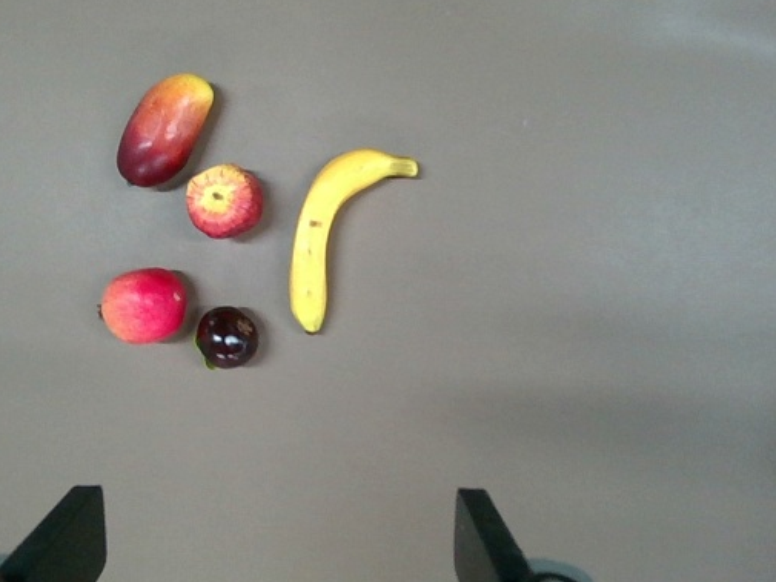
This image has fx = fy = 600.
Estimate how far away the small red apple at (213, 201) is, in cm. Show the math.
Physical size ~ 6.9 cm
Edges: (186, 201), (261, 201)
Size in the image = 261 - 186 = 75 px
Depth = focal length * physical size / size in the image = 600 * 6.9 / 75 = 55.2 cm
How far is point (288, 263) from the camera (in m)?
0.602
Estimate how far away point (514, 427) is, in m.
0.582
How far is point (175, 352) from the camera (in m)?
0.621
